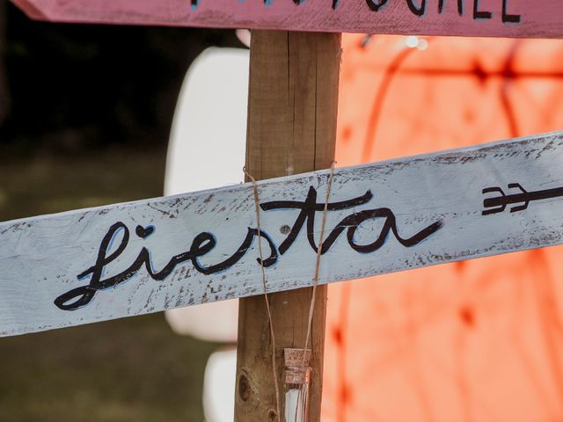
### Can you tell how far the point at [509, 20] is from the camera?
96.3 centimeters.

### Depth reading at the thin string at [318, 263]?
98.6 centimeters.

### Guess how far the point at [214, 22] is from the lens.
90.8 centimeters.

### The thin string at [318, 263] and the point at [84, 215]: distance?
18.7 centimeters.

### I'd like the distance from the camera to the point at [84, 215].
96.7 centimeters.

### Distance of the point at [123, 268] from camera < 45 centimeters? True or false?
False.

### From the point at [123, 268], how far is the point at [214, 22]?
20.7 centimeters.

